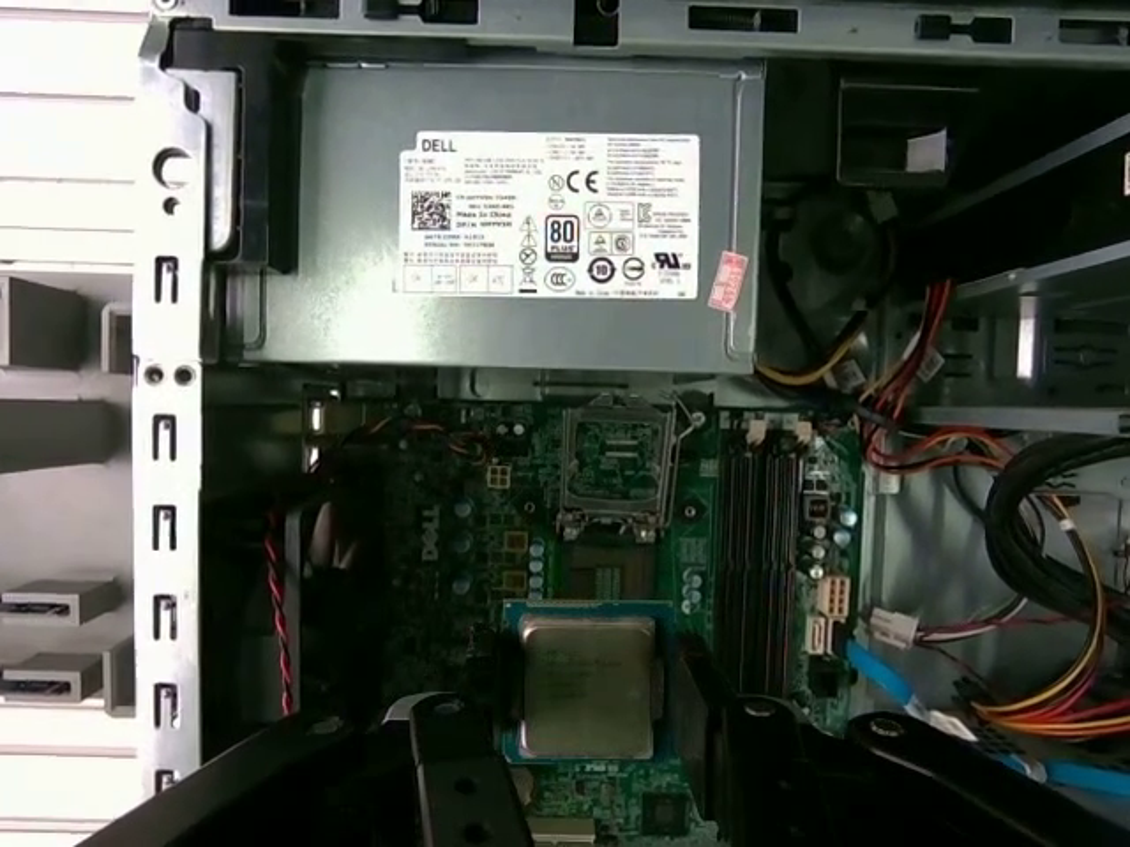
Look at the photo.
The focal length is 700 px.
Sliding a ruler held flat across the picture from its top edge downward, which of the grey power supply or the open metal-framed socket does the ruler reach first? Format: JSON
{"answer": "the grey power supply"}
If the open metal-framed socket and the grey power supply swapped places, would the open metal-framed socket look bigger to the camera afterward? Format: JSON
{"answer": "yes"}
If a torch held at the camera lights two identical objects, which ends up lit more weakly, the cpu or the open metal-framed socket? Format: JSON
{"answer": "the open metal-framed socket"}
